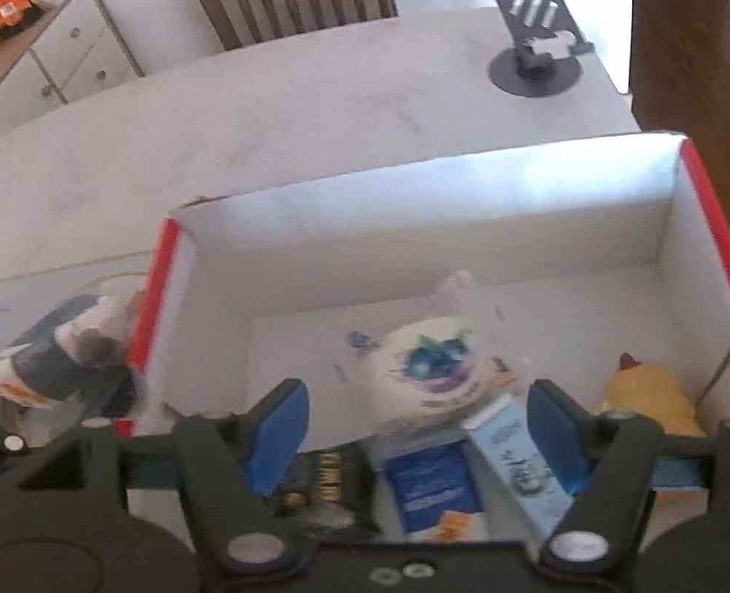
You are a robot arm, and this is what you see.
1. Find the distance between the table at (299,104) and the camera. (in centimetres) No need to be exact. Tell me briefly.
It's about 50 cm away.
2. Give the depth of the black phone stand at (534,42) relative to the camera. (in centimetres) No need to be exact. Tell me briefly.
Estimated at 39 cm.
3. Quick one: depth of pixel (313,170) in centimetres? No need to be exact. Tell me briefly.
45 cm from the camera.
4. Give me the depth of pixel (611,221). (in centimetres) No need to be exact. Tell me briefly.
About 28 cm from the camera.
5. How much distance separates the camera from pixel (433,497) in centimetres? No need to be exact. Tell me briefly.
It's 26 cm away.
